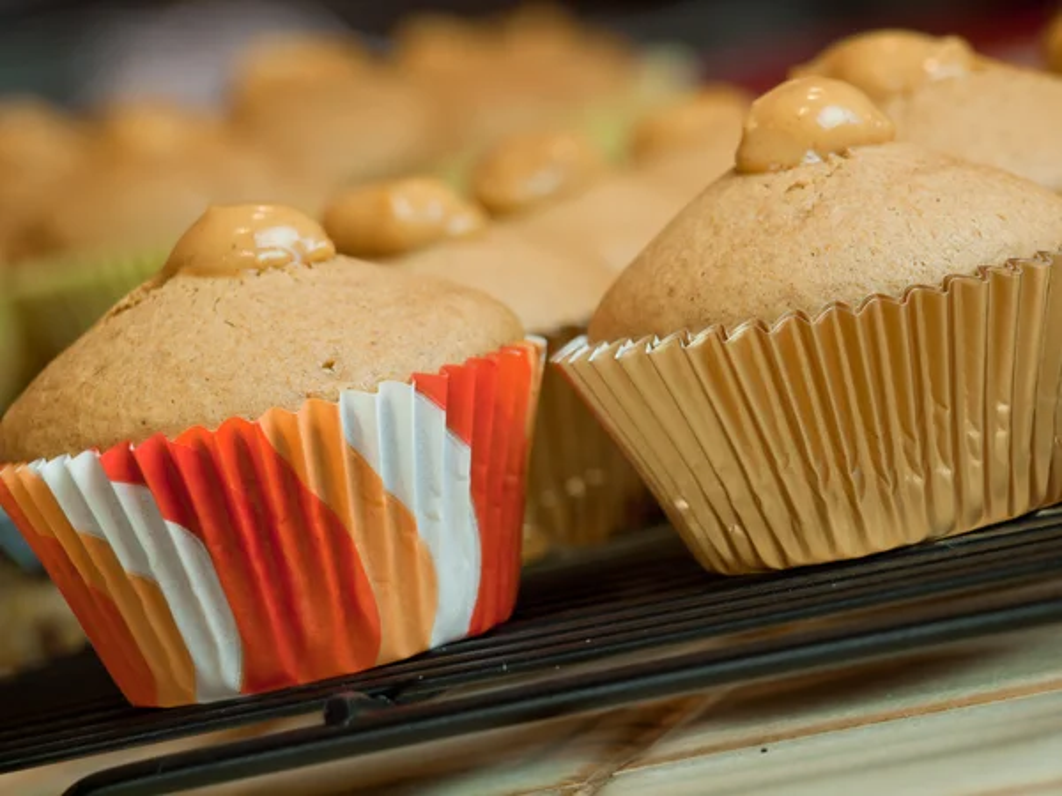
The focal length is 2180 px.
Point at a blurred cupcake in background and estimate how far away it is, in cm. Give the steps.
Position in the image: (544, 305)
Edge pixels: (413, 181), (625, 528)
Span in the image = √((625 − 413)² + (528 − 181)²) = 407 px
Real span ≈ 6.5 cm
Depth = focal length × real span ÷ span in the image = 2180 × 6.5 ÷ 407 = 34.8 cm
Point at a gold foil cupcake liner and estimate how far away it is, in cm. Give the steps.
Position in the image: (577, 474)
Edge pixels: (554, 331), (590, 545)
Span in the image = √((590 − 554)² + (545 − 331)²) = 217 px
Real span ≈ 3.5 cm
Depth = focal length × real span ÷ span in the image = 2180 × 3.5 ÷ 217 = 35.2 cm
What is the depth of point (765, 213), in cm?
29.1
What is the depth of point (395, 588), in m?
0.295
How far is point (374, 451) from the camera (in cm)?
28.8
